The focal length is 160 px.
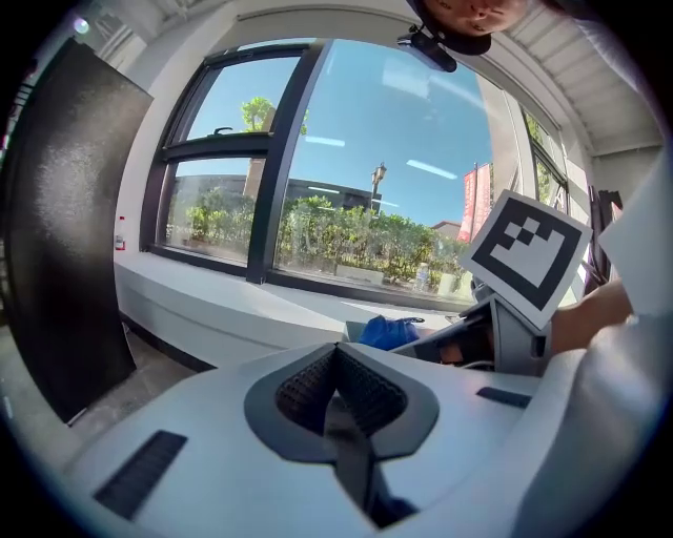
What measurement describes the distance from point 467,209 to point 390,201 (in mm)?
529

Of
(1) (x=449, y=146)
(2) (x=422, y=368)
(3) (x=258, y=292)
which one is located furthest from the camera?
(1) (x=449, y=146)

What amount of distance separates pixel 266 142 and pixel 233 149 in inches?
7.34

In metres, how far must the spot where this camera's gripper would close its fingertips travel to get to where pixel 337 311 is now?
0.47

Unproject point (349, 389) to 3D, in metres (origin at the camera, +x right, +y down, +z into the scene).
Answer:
(0.009, 0.076, 0.085)

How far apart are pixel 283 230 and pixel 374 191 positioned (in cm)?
50.3

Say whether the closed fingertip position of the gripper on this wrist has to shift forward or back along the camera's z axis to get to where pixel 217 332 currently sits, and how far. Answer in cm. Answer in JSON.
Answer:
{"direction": "forward", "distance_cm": 32.9}

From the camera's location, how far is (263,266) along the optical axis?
0.66 meters

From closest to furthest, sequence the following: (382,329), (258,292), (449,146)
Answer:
(382,329) < (258,292) < (449,146)

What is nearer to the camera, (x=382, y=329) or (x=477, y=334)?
(x=477, y=334)

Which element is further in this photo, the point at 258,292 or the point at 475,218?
the point at 475,218

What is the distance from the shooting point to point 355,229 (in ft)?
2.57

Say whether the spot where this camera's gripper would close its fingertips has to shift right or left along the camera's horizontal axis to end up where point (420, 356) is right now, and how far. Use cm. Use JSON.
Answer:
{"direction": "right", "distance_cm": 6.0}

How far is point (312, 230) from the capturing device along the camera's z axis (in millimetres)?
776

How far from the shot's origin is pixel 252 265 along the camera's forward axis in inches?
25.62

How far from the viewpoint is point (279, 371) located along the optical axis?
63mm

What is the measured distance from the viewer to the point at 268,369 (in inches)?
2.51

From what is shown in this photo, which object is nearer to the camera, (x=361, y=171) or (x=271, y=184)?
(x=271, y=184)

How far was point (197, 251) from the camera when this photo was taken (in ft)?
2.51

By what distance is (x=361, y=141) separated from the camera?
709 millimetres

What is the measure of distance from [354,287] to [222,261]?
2.195ft

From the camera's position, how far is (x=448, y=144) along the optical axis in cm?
71.8

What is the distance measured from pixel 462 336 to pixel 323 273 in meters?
0.73

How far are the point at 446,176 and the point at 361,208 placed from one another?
1.885ft

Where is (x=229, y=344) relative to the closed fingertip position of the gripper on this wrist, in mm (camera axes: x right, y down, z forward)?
(-361, 206, 338)

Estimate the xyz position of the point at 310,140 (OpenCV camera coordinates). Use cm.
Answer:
(-12.7, -66.1, 69.9)

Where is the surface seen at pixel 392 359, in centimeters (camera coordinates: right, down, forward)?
(3.2, 5.1, 7.7)
